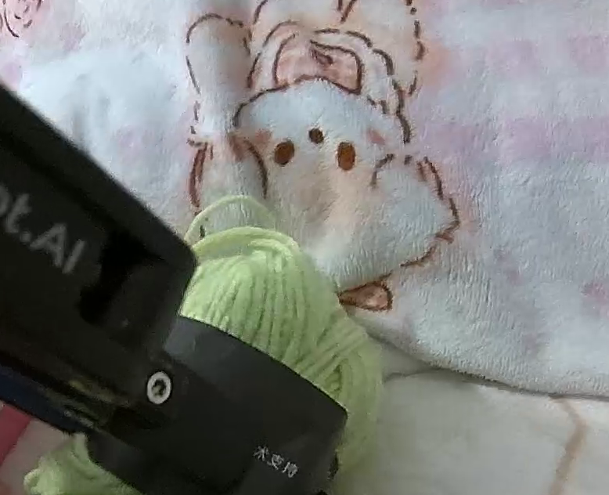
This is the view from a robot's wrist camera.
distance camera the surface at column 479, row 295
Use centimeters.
18.7 centimeters
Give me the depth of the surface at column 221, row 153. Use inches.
7.9 inches
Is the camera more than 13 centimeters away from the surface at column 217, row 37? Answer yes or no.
Yes
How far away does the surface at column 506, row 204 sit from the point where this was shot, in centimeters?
18.4 centimeters
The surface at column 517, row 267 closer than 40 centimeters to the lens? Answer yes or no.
Yes
